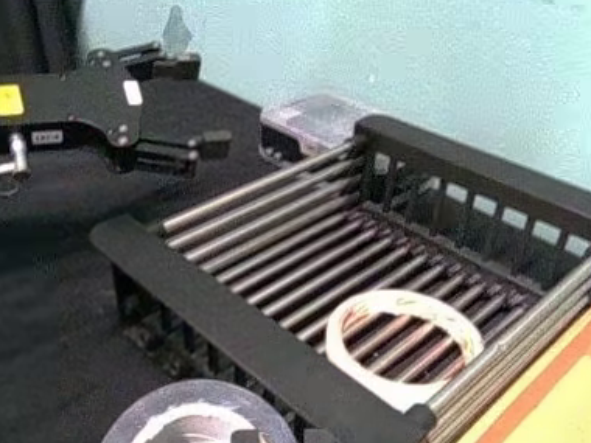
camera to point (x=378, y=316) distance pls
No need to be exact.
Around 16 inches.
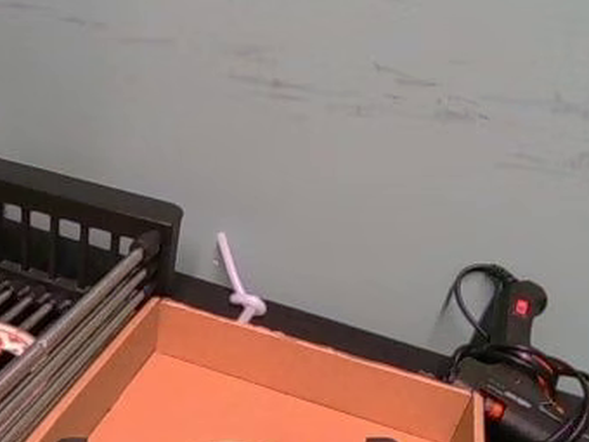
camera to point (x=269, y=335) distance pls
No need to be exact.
Around 16 inches.
